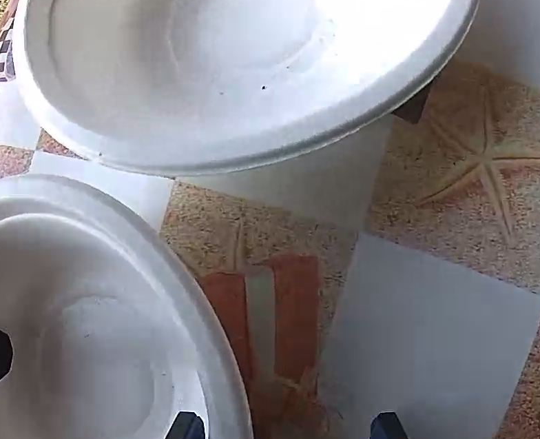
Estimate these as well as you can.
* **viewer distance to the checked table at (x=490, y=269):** 0.108 m
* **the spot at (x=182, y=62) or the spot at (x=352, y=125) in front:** the spot at (x=352, y=125)
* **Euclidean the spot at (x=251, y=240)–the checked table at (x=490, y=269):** 0.069 m
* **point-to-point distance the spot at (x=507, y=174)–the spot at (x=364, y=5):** 0.065 m
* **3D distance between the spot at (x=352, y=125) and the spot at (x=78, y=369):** 0.114 m
